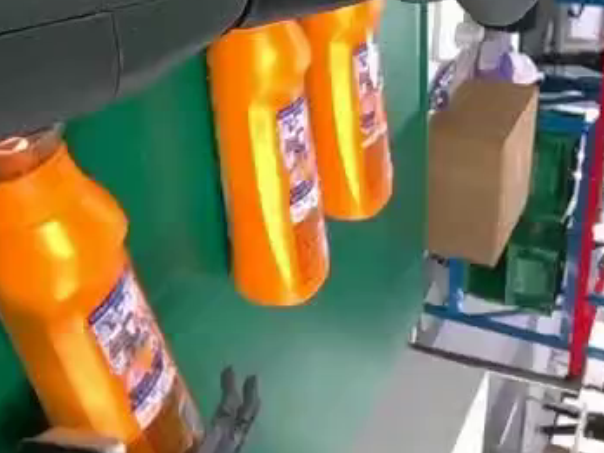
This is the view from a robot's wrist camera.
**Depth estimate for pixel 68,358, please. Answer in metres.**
Roughly 0.39 m

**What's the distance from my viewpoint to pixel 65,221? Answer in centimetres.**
Roughly 36 cm

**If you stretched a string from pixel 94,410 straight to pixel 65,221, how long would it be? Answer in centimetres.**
Roughly 11 cm

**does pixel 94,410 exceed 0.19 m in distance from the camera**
Yes

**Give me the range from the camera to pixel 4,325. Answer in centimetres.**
Roughly 39 cm

